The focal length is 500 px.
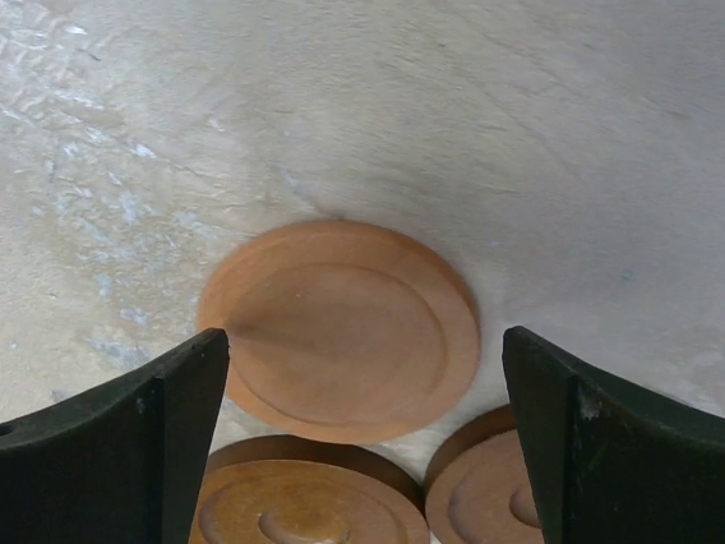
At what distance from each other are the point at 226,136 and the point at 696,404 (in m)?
0.177

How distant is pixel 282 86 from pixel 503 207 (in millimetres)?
65

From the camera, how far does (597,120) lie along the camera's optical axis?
12.1 centimetres

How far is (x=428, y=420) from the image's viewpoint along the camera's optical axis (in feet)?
0.573

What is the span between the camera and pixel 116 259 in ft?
0.501

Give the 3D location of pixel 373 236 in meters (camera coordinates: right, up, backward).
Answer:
(0.003, 0.010, -0.138)

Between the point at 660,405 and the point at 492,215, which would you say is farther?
the point at 492,215

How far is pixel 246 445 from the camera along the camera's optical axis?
0.195m

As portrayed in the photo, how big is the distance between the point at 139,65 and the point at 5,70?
0.112ft

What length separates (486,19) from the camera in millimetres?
110

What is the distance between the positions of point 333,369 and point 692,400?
0.126m

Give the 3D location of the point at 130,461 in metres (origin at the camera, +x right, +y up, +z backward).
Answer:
(-0.042, -0.034, -0.089)

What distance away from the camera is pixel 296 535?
0.226 metres

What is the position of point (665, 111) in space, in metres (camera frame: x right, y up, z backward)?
(0.072, 0.038, -0.118)

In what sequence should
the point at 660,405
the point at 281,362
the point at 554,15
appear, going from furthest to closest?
1. the point at 281,362
2. the point at 554,15
3. the point at 660,405

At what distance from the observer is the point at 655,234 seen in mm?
136

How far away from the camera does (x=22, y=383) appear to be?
18.8cm

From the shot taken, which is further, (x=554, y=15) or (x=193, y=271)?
(x=193, y=271)

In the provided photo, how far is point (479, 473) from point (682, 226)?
0.363 ft

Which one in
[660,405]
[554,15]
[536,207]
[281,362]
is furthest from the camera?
[281,362]

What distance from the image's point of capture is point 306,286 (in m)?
0.147

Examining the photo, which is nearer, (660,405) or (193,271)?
(660,405)

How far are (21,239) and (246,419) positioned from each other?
0.097 m
